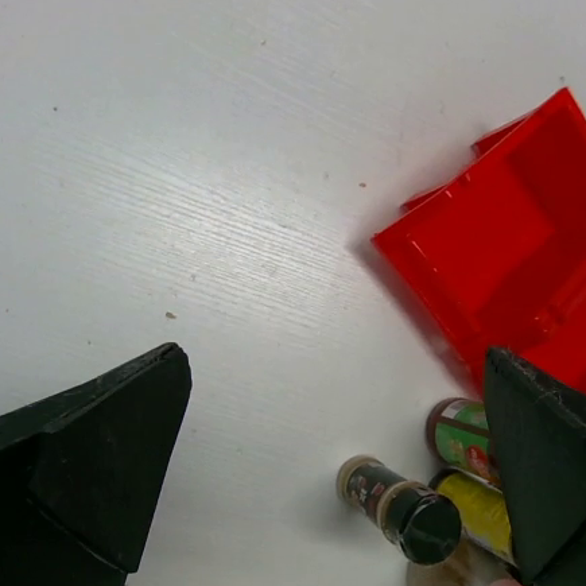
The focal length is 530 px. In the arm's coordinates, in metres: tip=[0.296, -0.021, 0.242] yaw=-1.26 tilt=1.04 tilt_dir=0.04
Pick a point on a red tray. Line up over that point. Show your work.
Red tray: at (532, 256)
Spot straight below the gripper: (206, 352)
Gap right in the image ~ 0.263 m
Gap up in the image ~ 0.080 m
Image right, in the arm's axes = (cos(yaw), sin(yaw)) = (cos(-1.26), sin(-1.26)) = (0.306, -0.952)
Image up, in the arm's axes = (-sin(yaw), cos(yaw)) = (0.952, 0.306)
Move = gap right * image right + gap up * image up = 0.263 * (0.306, -0.952) + 0.080 * (0.952, 0.306) = (0.157, -0.226) m
New position = tip + move = (0.296, -0.021) + (0.157, -0.226) = (0.453, -0.247) m
Length of the move = sqrt(0.157**2 + (-0.226)**2) = 0.275 m
Lined up before moving (within 0.02 m)? 0.275 >= 0.02, so no
